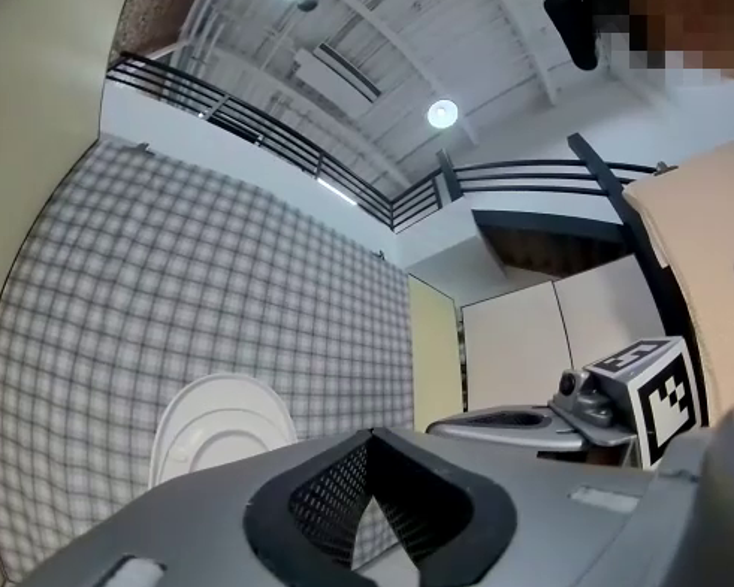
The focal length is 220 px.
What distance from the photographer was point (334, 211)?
228.7 cm

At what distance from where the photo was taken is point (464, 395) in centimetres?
176.8

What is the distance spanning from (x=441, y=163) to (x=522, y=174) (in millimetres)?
1281

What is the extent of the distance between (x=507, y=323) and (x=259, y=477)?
2.097m

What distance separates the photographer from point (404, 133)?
12.621 ft

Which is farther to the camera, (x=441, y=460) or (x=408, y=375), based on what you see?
(x=408, y=375)

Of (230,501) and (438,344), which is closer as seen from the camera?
(230,501)

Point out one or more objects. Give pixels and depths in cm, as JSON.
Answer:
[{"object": "lid", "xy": [214, 426], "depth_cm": 38.2}]

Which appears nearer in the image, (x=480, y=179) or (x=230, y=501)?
(x=230, y=501)

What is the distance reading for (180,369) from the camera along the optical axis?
53.6cm

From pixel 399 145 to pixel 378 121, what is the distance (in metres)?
0.632

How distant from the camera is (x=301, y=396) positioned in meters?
0.783

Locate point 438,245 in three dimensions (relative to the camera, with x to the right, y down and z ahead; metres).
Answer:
(0.818, -0.551, 2.502)

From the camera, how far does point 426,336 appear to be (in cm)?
153.7

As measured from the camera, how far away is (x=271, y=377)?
72.7 centimetres

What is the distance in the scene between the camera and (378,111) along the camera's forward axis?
11.471ft

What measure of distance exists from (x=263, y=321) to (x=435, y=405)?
4.050 ft

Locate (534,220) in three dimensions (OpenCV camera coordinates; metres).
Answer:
(1.695, -0.763, 1.963)
